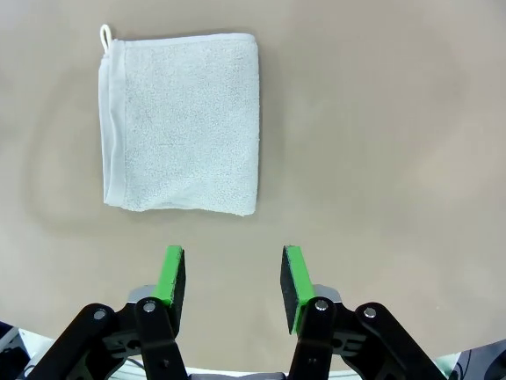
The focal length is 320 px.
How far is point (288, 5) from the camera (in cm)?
29.8
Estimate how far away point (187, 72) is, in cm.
32.4
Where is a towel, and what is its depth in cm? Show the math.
Position in the image: (181, 120)
Edges: (175, 208), (182, 37)
Span in the image = √((182 − 175)² + (208 − 37)²) = 171 px
Real span ≈ 19.0 cm
Depth = focal length × real span ÷ span in the image = 320 × 19.0 ÷ 171 = 35.6 cm
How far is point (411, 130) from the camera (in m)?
0.308
